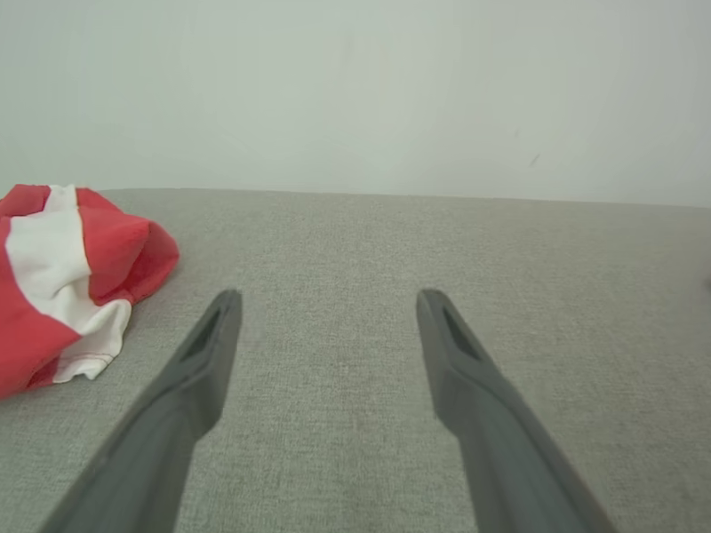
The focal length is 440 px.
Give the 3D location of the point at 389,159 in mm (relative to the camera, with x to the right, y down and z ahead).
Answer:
(46, -148, 610)

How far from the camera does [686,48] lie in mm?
553

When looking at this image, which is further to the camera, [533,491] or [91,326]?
[91,326]

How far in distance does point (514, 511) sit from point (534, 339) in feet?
0.685

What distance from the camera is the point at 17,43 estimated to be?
52.4cm

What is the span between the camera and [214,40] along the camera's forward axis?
21.03 inches

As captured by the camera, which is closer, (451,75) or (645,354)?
(645,354)

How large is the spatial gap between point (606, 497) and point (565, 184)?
0.534 meters

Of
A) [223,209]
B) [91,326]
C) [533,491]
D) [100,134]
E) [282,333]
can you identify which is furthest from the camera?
[100,134]

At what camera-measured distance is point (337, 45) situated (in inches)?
21.33

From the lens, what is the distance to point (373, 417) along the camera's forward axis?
0.205 metres

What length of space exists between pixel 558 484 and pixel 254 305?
22.8 centimetres

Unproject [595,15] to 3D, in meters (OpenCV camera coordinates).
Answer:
(0.284, -0.298, 0.535)

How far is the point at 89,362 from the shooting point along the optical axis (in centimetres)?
21.4

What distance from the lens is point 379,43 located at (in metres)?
0.543

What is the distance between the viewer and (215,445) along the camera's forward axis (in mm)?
189

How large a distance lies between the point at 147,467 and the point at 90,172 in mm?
674

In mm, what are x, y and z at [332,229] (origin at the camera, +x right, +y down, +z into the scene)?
(-20, -31, 368)

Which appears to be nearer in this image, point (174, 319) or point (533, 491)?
point (533, 491)

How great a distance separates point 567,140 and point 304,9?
0.381 meters

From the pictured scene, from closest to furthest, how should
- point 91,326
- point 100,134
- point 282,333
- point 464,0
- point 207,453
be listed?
point 207,453, point 91,326, point 282,333, point 464,0, point 100,134

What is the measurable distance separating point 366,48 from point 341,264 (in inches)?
13.94

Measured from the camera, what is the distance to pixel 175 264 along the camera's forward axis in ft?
1.013
